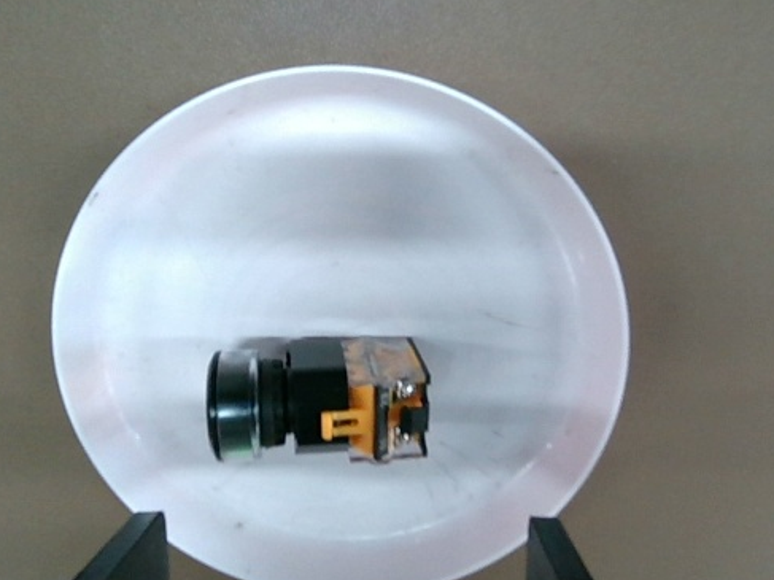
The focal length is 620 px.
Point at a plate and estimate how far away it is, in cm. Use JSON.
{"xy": [340, 161], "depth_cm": 19.6}
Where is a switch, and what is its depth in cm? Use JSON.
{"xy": [318, 401], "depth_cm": 18.7}
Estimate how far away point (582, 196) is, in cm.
18.3
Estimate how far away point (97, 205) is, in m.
0.18
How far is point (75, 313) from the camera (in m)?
0.20
